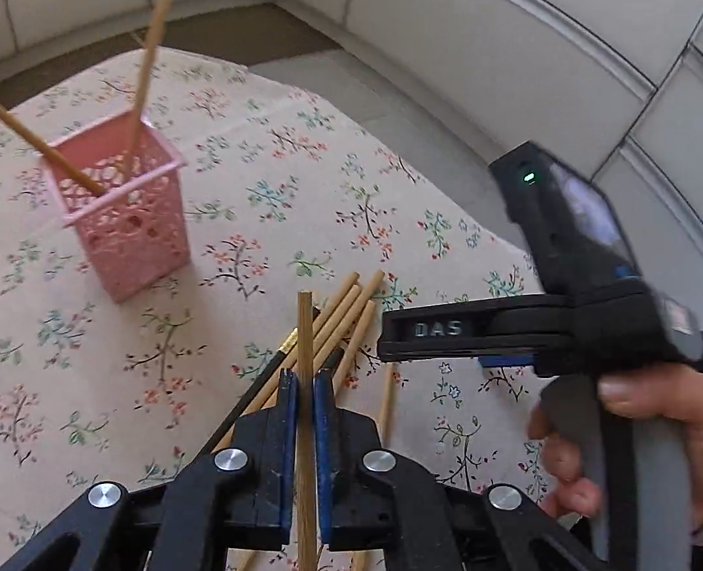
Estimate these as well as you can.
The wooden chopstick at <305, 543> and the pink lattice holder at <125, 229>: which is further from the camera?
Answer:
the pink lattice holder
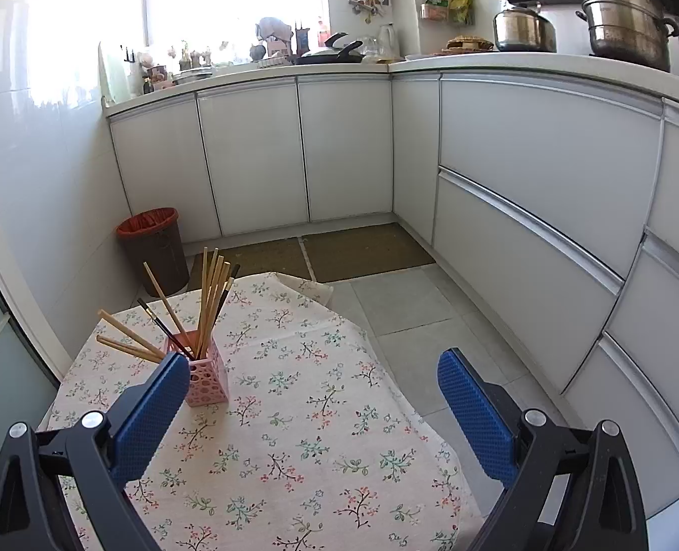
The holder at <207, 379> and point <520, 405>: which is further from the camera?
Answer:
point <520, 405>
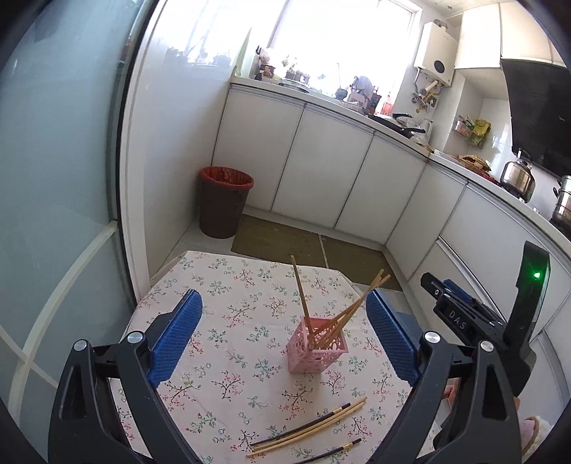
Point <439, 240> and point <435, 85>: which is further from the camera?
Answer:
point <435, 85>
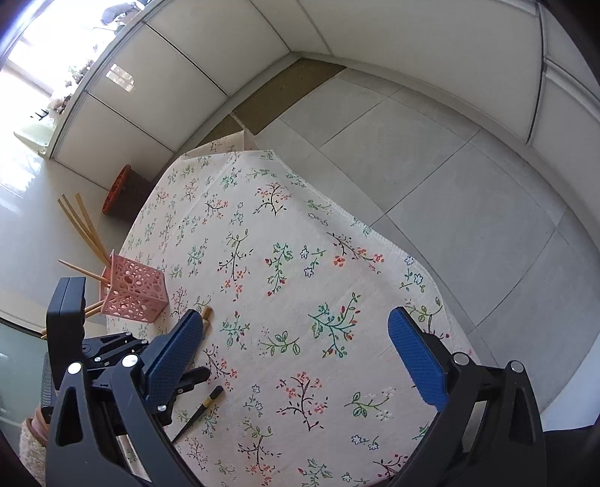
The cloth-covered table at <390, 244> and the pink holder at <135, 288>: which is further from the camera?
Answer:
the pink holder
